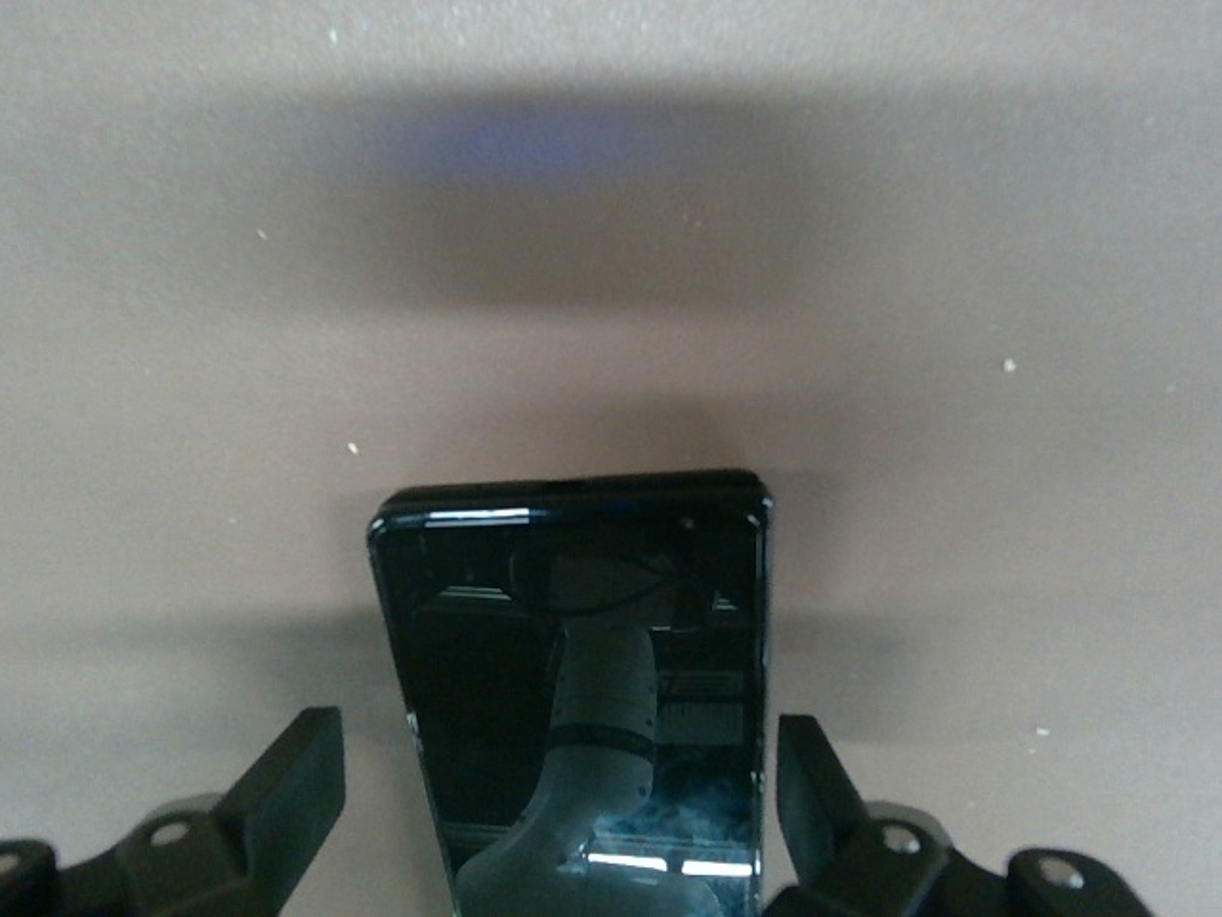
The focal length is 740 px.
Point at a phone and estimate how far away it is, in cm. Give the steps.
Pixel: (579, 621)
Endpoints: (403, 693), (764, 693)
Span in pixels = 764 - 403 = 361 px
Physical span ≈ 7.0 cm
Depth = focal length × physical span / span in pixels = 740 × 7.0 / 361 = 14.3 cm
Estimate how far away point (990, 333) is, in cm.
12.3
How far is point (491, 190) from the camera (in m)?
0.114
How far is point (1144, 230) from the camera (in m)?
0.115
